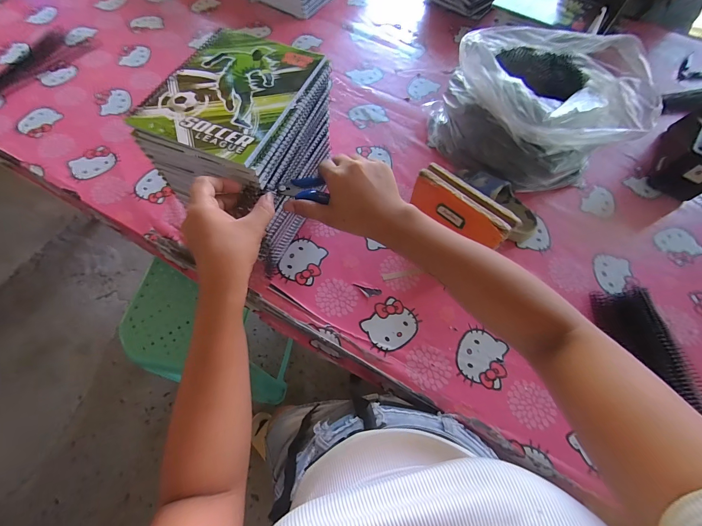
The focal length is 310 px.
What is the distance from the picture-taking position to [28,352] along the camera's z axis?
1.234 m

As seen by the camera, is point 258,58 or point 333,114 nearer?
point 258,58

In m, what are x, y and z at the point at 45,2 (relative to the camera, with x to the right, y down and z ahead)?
(-0.777, -0.664, 0.780)

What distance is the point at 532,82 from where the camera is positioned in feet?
1.532

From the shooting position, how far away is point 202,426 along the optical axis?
0.260 m

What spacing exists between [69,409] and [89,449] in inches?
7.04

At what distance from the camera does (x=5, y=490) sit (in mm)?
1037

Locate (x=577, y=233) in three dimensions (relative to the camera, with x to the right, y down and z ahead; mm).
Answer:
(413, -54, 557)

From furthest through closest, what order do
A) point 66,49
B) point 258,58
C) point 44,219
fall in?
1. point 44,219
2. point 66,49
3. point 258,58

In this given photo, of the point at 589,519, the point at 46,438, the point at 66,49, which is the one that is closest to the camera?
the point at 589,519

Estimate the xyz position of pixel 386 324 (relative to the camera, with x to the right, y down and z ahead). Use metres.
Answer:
(0.055, 0.095, 0.468)

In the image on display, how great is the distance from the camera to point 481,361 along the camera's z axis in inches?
17.77

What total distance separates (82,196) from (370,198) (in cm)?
53.3

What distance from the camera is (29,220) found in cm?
133.1

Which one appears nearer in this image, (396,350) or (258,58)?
(258,58)

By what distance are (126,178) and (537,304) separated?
674 millimetres

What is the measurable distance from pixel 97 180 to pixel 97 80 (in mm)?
293

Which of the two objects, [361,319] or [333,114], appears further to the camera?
[333,114]

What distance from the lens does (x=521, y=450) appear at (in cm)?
40.4

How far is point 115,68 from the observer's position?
689 millimetres

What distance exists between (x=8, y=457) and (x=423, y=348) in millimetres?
1561

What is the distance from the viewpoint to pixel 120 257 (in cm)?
140.0

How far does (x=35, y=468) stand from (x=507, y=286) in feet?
5.337
